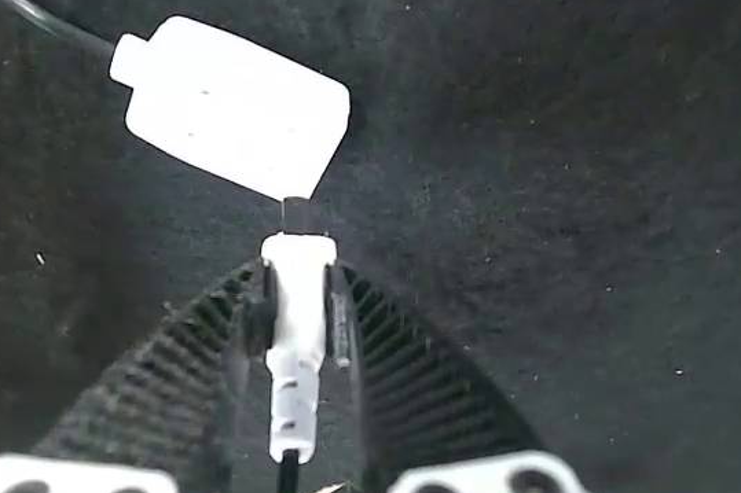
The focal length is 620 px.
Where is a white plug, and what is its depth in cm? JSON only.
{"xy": [249, 116], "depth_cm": 14.1}
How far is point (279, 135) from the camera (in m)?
0.143
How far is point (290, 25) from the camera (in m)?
0.152
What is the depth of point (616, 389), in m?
0.213
